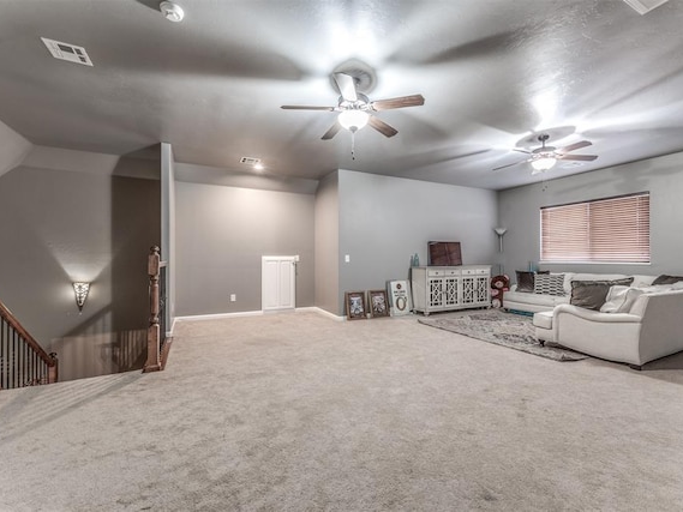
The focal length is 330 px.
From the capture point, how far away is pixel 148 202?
539 centimetres

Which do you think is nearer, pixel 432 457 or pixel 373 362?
pixel 432 457

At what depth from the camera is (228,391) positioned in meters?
2.68

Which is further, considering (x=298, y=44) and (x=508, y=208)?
(x=508, y=208)

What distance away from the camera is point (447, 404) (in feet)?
7.82

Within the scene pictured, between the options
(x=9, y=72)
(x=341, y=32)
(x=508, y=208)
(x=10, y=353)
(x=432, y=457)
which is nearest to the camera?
(x=432, y=457)

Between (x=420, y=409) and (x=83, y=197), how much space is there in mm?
5557

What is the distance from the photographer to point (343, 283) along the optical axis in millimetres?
5595

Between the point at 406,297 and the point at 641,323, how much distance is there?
11.3 ft

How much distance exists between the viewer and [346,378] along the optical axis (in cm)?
294

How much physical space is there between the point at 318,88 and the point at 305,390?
2.58 m

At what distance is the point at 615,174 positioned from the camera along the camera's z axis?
5.26 metres

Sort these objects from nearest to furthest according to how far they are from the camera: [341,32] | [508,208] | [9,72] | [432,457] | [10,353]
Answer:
[432,457] < [341,32] < [9,72] < [10,353] < [508,208]

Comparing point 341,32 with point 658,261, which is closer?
point 341,32

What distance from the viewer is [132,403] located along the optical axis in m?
2.49

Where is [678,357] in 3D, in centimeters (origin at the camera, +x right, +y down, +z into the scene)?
(358, 108, 339)

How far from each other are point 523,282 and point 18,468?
6.76 m

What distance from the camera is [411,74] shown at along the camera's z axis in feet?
8.72

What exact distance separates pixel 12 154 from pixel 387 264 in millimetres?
5531

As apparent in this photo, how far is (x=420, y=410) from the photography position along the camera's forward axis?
2295 mm

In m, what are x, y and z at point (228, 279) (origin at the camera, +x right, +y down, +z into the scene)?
(-1.96, 0.42, 5.82)

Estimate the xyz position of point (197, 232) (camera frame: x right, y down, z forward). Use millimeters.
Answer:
(-2406, -401, 5620)

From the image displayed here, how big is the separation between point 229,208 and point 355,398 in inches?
172
